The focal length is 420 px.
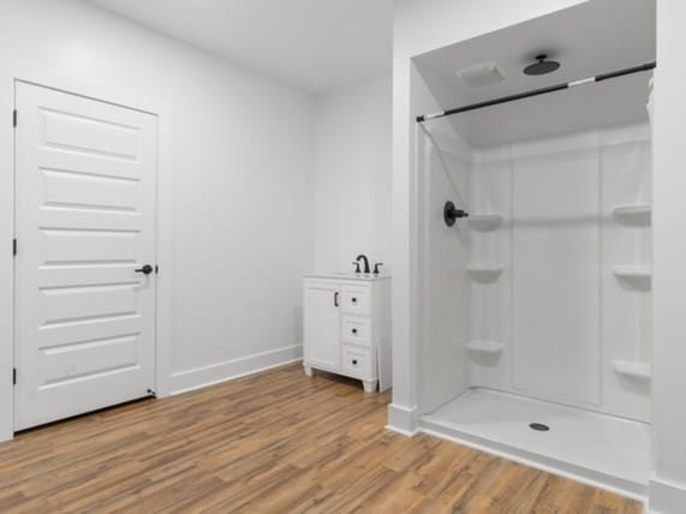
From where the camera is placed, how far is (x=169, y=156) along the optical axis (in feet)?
10.4

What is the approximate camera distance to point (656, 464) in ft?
5.49

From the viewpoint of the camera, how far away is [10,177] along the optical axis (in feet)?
8.04

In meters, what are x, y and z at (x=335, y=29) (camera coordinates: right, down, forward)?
(-0.05, -1.64, 3.05)

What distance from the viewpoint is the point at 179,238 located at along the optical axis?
10.7 ft

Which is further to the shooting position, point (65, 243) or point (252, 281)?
point (252, 281)

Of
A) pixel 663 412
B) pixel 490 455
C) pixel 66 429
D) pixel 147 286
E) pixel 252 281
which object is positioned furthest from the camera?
pixel 252 281

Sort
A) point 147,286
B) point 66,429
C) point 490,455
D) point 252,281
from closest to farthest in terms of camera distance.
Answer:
point 490,455, point 66,429, point 147,286, point 252,281

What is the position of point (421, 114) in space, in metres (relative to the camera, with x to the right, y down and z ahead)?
(0.47, -0.86, 2.54)

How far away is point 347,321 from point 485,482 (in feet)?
5.48

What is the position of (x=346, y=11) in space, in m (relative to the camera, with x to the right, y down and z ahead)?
(0.03, -1.64, 2.82)

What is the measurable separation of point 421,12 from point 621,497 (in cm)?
263

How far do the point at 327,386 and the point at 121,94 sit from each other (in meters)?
2.58

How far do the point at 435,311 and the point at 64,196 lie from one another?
2.42 metres

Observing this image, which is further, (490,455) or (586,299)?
(586,299)

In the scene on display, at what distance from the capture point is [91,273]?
2.79 m

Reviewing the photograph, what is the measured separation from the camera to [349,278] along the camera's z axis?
11.1 ft

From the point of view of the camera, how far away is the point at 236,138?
3637 mm

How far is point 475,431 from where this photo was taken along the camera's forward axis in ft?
7.67

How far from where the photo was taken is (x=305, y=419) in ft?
8.83

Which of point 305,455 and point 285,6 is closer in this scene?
point 305,455

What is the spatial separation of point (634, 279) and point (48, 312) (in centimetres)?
352

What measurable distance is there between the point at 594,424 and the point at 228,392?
2.48 meters
